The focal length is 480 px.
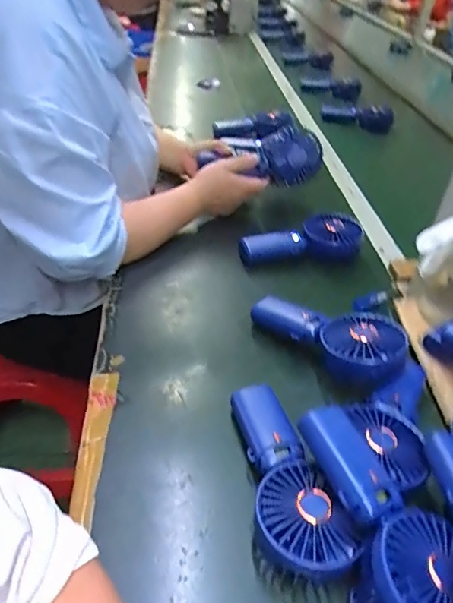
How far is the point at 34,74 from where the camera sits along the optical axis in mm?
479

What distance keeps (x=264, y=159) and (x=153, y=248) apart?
225mm

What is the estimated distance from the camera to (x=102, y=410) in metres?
0.47

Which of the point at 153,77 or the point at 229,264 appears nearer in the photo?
the point at 229,264

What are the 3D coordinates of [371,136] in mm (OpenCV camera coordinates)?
(390, -445, 1302)

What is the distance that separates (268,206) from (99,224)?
1.031ft

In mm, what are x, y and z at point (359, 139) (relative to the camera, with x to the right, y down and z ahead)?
(360, -440, 1310)

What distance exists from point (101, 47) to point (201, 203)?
0.24 m

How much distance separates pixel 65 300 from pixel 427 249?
20.01 inches

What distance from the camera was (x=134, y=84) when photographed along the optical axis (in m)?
0.76

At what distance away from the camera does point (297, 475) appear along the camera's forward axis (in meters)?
0.40

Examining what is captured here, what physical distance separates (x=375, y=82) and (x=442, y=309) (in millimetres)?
1467

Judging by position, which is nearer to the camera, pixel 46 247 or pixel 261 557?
pixel 261 557

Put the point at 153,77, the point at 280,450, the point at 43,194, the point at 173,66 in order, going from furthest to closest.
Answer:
the point at 173,66
the point at 153,77
the point at 43,194
the point at 280,450

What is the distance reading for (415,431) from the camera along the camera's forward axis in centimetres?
43.5

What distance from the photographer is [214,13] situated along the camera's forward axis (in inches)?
81.70

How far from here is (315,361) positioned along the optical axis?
0.55 m

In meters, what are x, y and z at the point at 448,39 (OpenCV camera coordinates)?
(0.995, -1.172, 2.163)

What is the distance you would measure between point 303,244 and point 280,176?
145mm

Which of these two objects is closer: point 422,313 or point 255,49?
point 422,313

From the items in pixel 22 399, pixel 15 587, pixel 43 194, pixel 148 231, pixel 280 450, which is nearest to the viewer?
pixel 15 587

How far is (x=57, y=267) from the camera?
1.950ft

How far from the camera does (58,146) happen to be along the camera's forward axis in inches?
20.85
